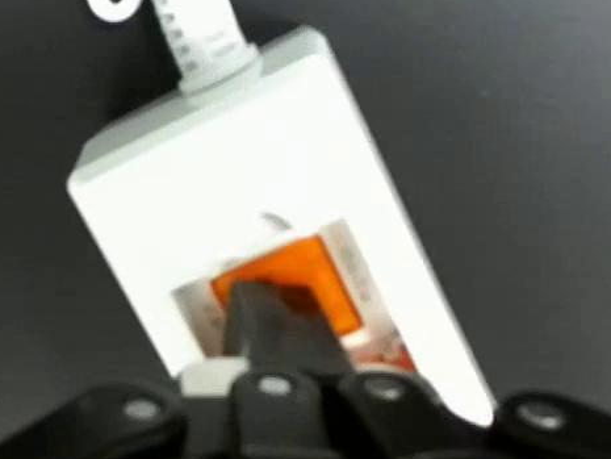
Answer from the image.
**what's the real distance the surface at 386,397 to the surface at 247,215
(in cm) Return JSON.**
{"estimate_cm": 6}

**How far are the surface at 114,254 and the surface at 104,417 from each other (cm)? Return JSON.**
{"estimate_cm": 6}

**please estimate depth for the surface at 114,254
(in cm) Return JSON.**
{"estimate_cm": 18}

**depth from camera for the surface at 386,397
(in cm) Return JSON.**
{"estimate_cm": 13}

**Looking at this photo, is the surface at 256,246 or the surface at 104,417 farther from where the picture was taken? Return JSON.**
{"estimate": "surface at 256,246"}

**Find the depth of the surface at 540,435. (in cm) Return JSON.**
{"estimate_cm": 12}

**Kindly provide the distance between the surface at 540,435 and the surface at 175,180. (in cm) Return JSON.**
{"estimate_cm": 8}

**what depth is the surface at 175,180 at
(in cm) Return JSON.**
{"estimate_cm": 17}

